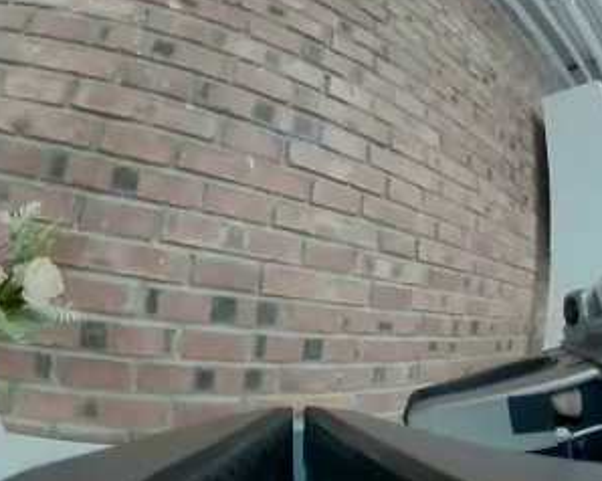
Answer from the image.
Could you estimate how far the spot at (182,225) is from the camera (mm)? 472 mm.
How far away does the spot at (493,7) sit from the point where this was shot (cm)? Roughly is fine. 115 cm.
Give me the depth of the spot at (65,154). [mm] 393 mm.
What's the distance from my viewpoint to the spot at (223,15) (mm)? 524 mm.
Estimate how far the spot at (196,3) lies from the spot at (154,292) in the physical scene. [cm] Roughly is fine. 54 cm.
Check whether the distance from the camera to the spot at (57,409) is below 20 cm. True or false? False.
